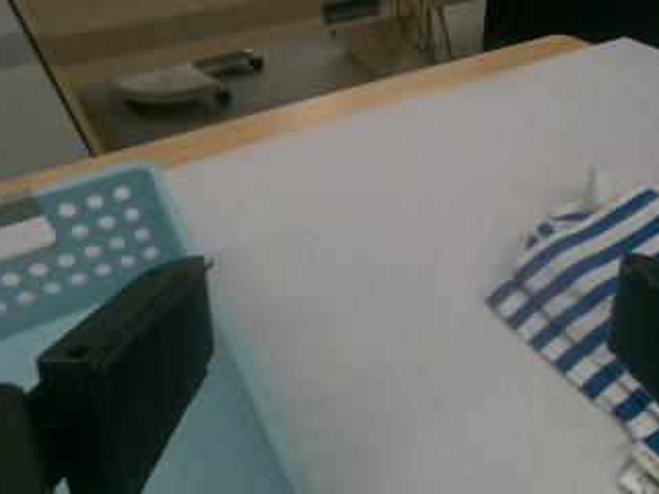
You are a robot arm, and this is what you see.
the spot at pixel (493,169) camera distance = 37.4 cm
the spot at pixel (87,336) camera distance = 6.6 cm
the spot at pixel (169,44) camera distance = 130.0 cm
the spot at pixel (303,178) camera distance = 38.5 cm
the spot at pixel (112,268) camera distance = 28.9 cm
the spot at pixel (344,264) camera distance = 30.8 cm
